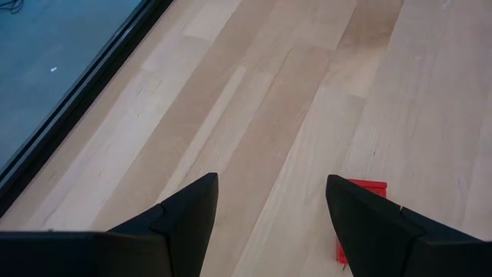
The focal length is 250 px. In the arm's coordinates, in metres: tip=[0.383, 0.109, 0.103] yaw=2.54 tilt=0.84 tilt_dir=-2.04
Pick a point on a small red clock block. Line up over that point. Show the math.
Small red clock block: pixel (381, 185)
Going straight down, the gripper lands at: (281, 224)
Offset right in the picture ≈ 0.082 m
Offset up in the picture ≈ 0.026 m
Picture right, in the arm's axes = (cos(yaw), sin(yaw)) = (cos(2.54), sin(2.54)) = (-0.824, 0.566)
Picture up, in the arm's axes = (-sin(yaw), cos(yaw)) = (-0.566, -0.824)
Move = offset right * picture right + offset up * picture up = 0.082 * (-0.824, 0.566) + 0.026 * (-0.566, -0.824) = (-0.082, 0.025) m
New position = tip + move = (0.383, 0.109) + (-0.082, 0.025) = (0.301, 0.134) m
Length of the move = sqrt((-0.082)^2 + 0.025^2) = 0.086 m
Lined up before moving (within 0.02 m)? 0.086 >= 0.02, so no
